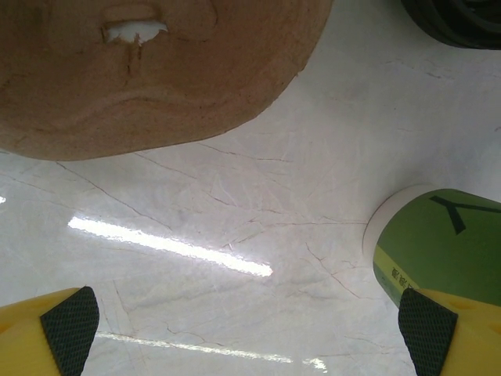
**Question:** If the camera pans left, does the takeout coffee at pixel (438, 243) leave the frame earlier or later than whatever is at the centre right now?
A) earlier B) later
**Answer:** A

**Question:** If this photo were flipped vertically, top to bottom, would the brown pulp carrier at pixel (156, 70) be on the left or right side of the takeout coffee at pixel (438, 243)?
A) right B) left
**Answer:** B

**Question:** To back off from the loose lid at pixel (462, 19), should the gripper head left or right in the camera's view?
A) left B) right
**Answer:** A

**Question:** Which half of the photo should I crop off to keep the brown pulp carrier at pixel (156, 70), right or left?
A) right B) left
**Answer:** A

